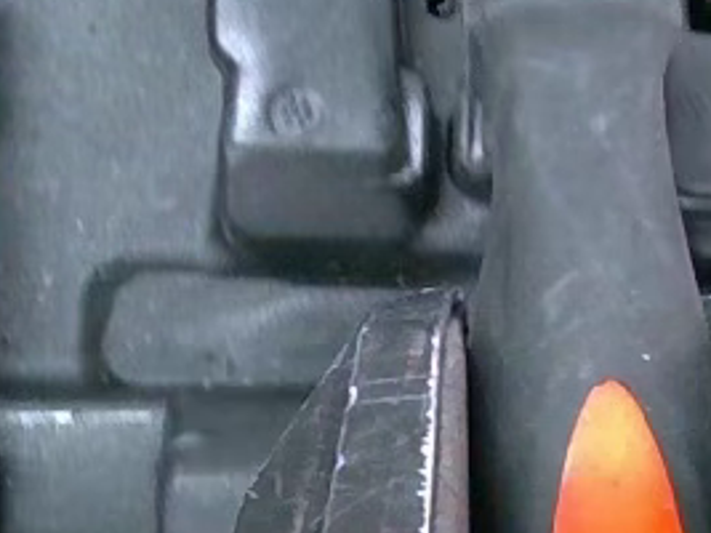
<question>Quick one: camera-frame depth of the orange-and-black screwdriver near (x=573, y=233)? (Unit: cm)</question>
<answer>9.0 cm.</answer>
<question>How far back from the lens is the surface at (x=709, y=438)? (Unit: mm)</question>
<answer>83 mm.</answer>
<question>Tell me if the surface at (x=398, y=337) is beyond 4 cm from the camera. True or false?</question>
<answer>True.</answer>
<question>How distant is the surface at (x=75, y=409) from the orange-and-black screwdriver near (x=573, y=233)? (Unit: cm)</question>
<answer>6.0 cm.</answer>
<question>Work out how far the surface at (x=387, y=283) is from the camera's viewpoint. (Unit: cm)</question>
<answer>12.6 cm.</answer>
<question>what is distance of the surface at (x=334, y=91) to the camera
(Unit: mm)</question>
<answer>116 mm.</answer>
